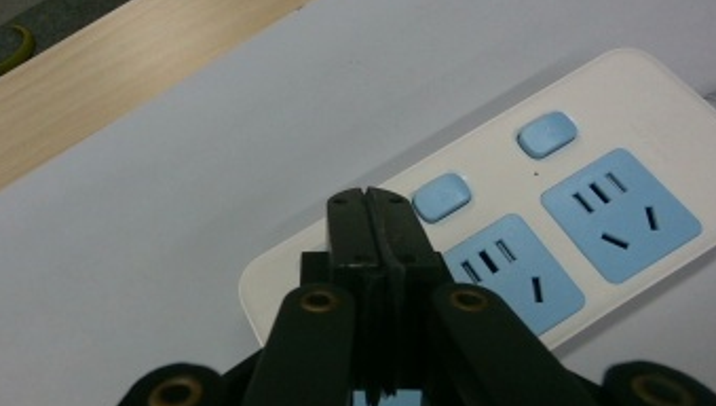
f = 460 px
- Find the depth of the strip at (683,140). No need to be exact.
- ~6 inches
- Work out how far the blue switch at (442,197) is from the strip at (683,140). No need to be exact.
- ~3 inches
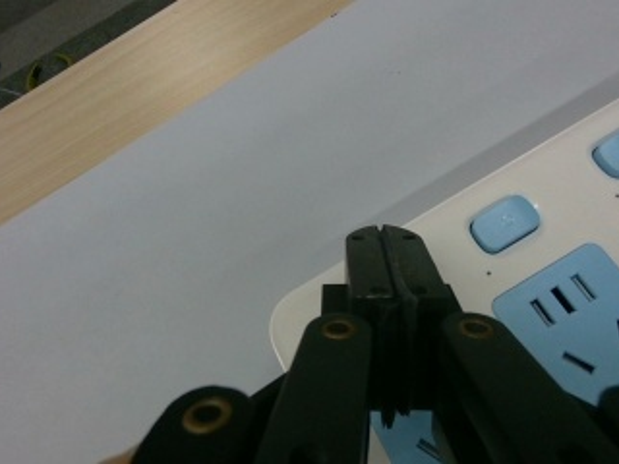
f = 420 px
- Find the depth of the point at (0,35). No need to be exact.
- ~57 inches
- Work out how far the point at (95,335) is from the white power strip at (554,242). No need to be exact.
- ~7 inches
